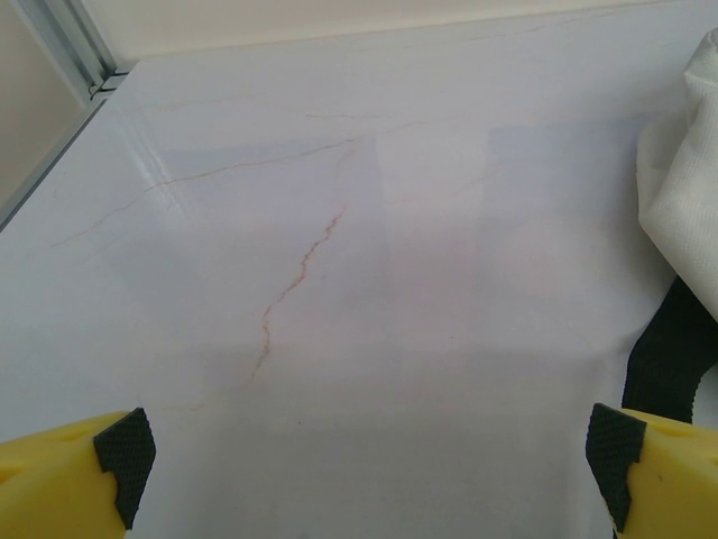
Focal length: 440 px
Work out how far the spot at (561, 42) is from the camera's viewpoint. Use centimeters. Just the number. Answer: 31.9
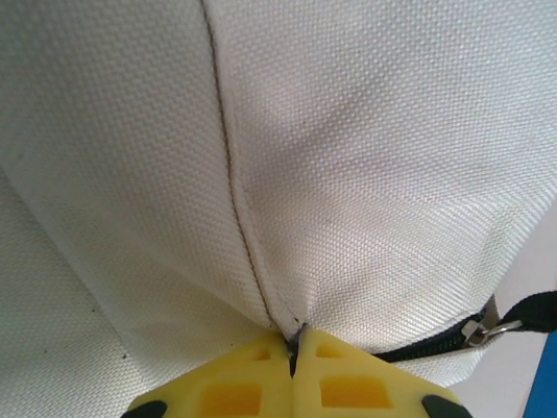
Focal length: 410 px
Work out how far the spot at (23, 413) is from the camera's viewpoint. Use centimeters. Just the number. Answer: 9.7
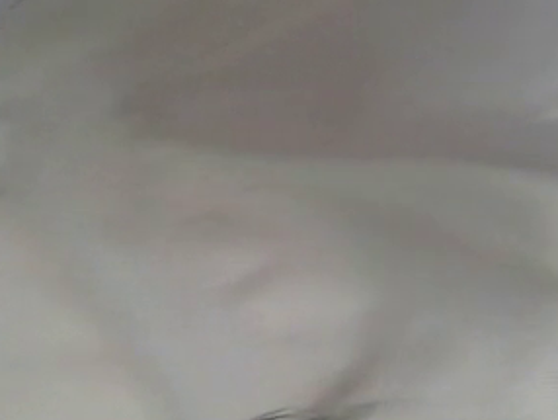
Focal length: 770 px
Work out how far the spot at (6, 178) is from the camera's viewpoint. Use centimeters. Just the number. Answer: 18.1
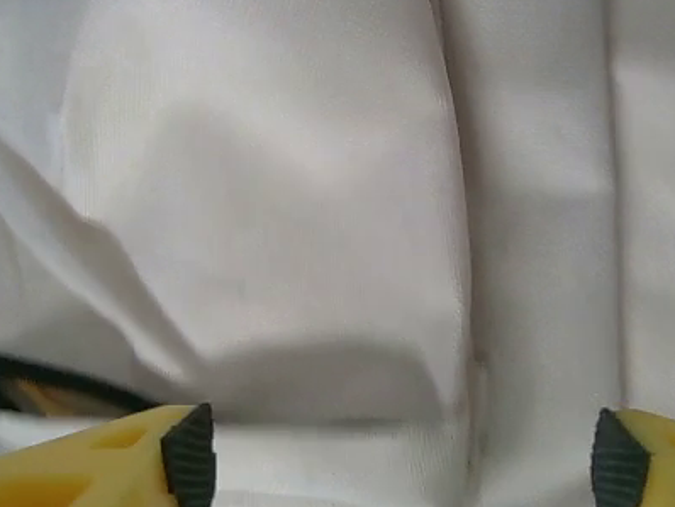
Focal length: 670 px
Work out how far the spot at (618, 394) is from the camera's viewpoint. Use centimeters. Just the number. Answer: 13.4
